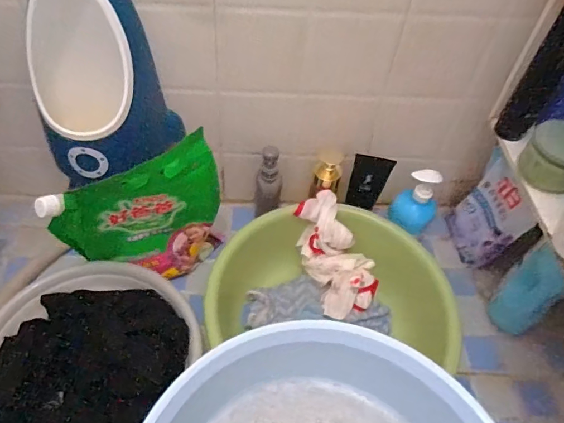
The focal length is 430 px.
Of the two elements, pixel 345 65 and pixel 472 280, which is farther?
pixel 472 280

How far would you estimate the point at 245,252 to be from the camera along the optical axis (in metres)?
0.824

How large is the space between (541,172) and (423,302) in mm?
289

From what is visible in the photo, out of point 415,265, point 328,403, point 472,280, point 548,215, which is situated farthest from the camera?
point 472,280

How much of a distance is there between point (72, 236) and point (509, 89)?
29.34 inches

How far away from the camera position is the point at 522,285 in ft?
2.764

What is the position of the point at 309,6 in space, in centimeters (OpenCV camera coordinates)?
(4.2, -32.0, 68.1)

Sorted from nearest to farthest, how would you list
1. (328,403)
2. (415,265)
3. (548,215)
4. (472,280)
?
(328,403) < (548,215) < (415,265) < (472,280)

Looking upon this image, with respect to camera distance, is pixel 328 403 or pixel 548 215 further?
pixel 548 215

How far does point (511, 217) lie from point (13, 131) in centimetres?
101.6

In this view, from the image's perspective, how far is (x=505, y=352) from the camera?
839 millimetres

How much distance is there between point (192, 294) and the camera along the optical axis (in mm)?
851

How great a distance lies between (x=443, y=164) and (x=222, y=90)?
492mm

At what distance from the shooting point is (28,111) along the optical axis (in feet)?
2.781

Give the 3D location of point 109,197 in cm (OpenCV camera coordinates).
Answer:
(-27.4, -2.2, 67.4)

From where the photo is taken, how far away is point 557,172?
0.622 m

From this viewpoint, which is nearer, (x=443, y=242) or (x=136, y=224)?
(x=136, y=224)

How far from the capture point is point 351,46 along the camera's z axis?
28.71 inches

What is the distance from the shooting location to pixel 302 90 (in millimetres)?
786

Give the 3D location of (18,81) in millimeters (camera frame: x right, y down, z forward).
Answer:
(-502, -248, 799)

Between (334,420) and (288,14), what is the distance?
0.592 metres

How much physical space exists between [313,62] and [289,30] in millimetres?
70

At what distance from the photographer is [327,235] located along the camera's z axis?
821mm
